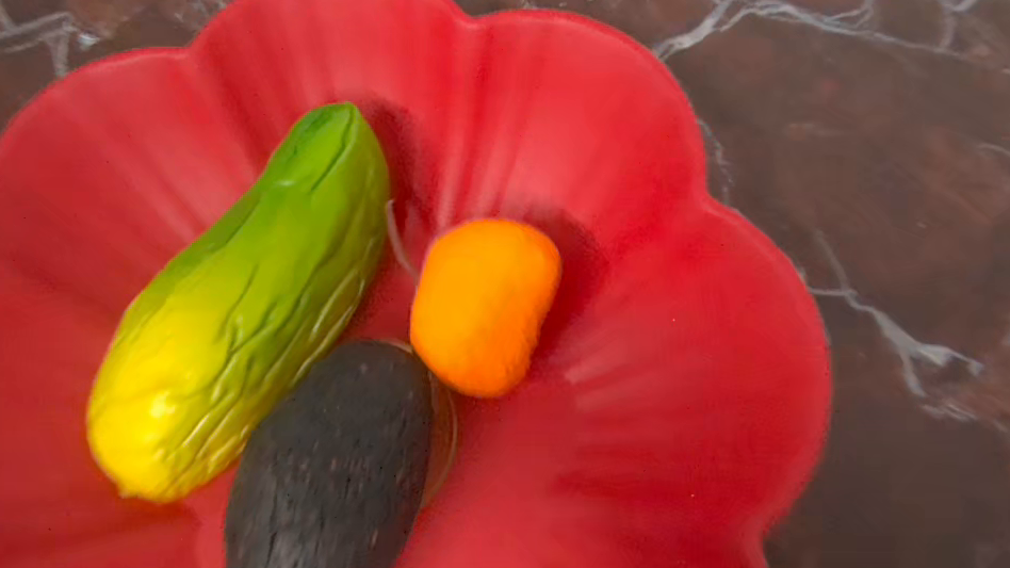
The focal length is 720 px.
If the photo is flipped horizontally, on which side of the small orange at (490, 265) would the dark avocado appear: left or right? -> Right
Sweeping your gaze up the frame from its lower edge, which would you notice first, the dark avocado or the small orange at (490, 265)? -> The dark avocado
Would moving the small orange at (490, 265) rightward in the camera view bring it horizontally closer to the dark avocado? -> No
